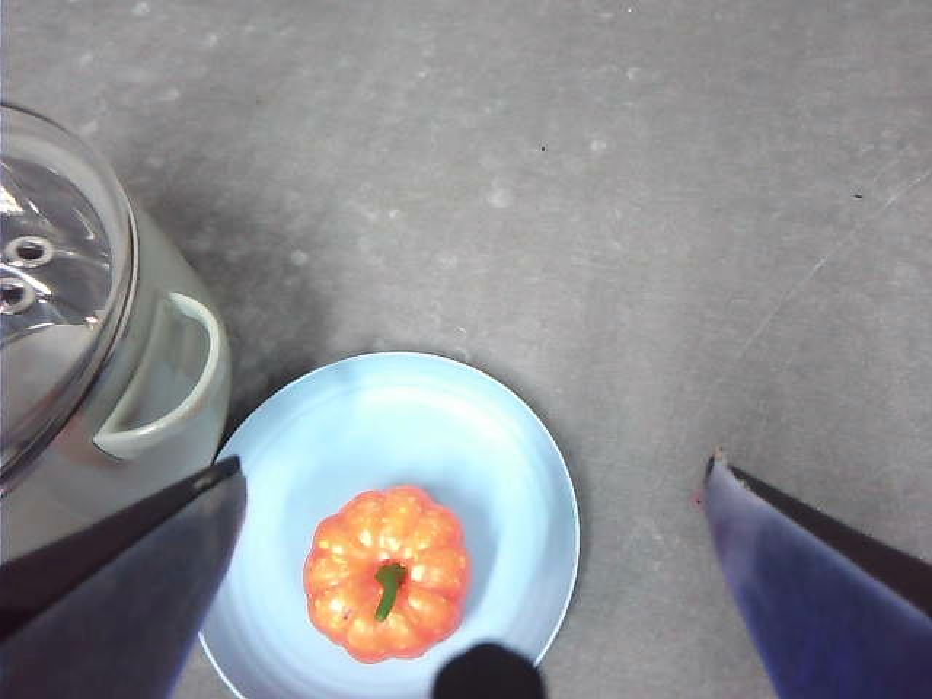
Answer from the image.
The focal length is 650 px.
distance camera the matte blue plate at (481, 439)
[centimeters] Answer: Approx. 38.0 cm.
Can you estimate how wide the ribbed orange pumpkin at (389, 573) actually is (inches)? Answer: Approx. 2.9 in.
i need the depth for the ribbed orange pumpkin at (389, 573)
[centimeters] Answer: Approx. 29.5 cm.
